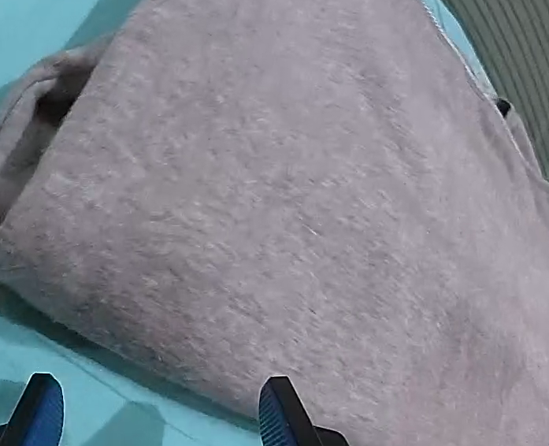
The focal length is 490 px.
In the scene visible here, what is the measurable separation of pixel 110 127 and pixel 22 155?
1.08 inches

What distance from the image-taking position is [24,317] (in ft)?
0.405

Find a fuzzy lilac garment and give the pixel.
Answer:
[288, 172]

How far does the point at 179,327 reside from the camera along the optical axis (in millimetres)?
131

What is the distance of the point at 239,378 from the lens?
0.142 meters

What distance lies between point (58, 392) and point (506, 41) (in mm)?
458

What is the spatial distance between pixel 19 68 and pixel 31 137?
0.104 ft

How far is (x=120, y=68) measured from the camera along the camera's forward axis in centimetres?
13.3

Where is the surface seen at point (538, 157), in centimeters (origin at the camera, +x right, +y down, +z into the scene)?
(29.0, -7.3, 47.0)

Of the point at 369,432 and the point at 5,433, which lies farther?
the point at 369,432

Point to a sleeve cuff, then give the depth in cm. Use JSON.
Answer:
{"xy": [20, 142], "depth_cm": 12.5}

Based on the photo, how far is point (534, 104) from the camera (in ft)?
1.418

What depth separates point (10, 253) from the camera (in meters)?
0.106

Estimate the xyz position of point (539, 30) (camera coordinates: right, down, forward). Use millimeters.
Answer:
(261, -181, 387)

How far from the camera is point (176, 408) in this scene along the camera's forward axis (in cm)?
14.7

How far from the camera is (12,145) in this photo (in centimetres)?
12.3

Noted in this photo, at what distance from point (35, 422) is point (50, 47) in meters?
0.127
